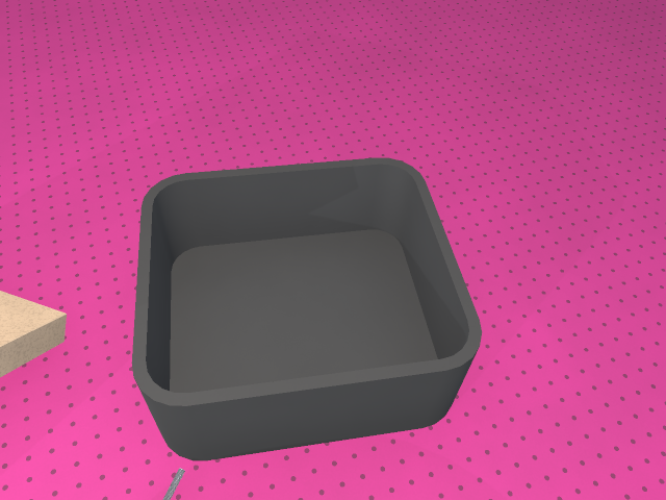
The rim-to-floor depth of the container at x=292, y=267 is 5.0 centimetres.
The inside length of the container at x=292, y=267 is 12.7 centimetres.
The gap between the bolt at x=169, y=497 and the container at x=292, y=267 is 0.6 centimetres.
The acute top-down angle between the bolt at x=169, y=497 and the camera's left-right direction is 71°.
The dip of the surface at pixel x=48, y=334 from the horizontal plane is 90°.
